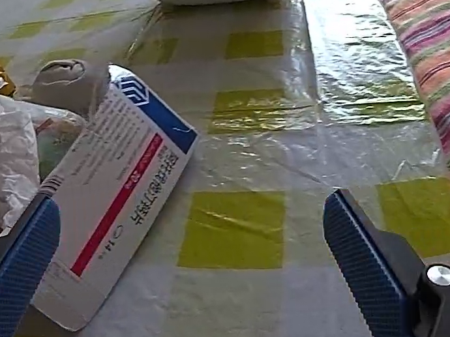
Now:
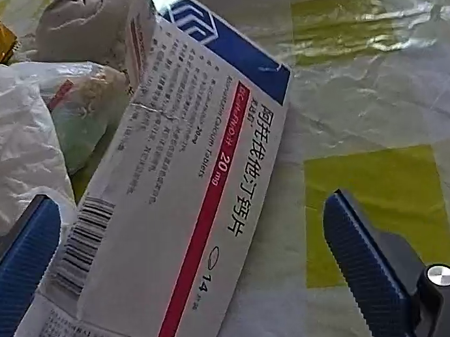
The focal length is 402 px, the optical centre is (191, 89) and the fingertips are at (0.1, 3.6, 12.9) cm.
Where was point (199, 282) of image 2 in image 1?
[106, 243]
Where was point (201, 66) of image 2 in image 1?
[132, 118]
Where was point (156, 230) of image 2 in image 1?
[83, 201]
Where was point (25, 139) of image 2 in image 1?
[17, 143]
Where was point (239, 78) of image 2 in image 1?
[156, 130]
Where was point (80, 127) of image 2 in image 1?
[53, 149]
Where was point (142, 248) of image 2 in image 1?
[73, 208]
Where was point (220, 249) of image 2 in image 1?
[123, 228]
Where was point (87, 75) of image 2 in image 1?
[64, 118]
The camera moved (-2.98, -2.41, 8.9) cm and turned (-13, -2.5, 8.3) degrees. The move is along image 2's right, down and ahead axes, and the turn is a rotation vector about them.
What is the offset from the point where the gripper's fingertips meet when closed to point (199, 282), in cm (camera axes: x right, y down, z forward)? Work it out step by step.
Match in image 1: (106, 243)
Lens distortion: significant, but it mostly cancels in the depth
With the camera's turn undone = (106, 243) rotated by (13, 2.5, -8.3) degrees = (144, 153)
Shift in y = 153 - 282 = -129 px
Pixels from centre = 153 - 89 = 64 px
Depth = (focal length * move down - pixels from centre * move ahead) / shift = (402 * (-2.41) - 64 * 8.9) / (-129) = (-968.82 - 569.6) / (-129) = -1538.42 / (-129) = 11.9 cm
Right of the camera: about 0.3 cm
Down from the camera: about 6.2 cm
From the fingertips = (right, down, depth) - fingertips = (0.3, 6.2, 11.9) - (0.1, 3.6, 12.9) = (0.2, 2.6, -1.0) cm
Would closing now pinch that exact spot? no
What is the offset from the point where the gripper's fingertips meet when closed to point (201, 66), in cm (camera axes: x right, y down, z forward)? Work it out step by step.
Match in image 1: (132, 118)
Lens distortion: small
With the camera's turn undone = (132, 118) rotated by (13, 2.5, -8.3) degrees = (148, 34)
Shift in x = 148 - 201 = -53 px
Pixels from centre = 148 - 191 = -43 px
Depth = (focal length * move right - pixels from centre * move ahead) / shift = (402 * (-2.98) - (-43) * 8.9) / (-53) = (-1197.96 - (-382.7)) / (-53) = -815.26 / (-53) = 15.4 cm
Right of the camera = (x - centre x) * depth / focal length = (201 - 191) * 15.4 / 402 = 0.4 cm
Down from the camera = (y - centre y) * depth / focal length = (66 - 89) * 15.4 / 402 = -0.9 cm
From the fingertips = (right, down, depth) - fingertips = (0.4, -0.9, 15.4) - (0.1, 3.6, 12.9) = (0.3, -4.5, 2.5) cm
Would closing now pinch that exact spot? no
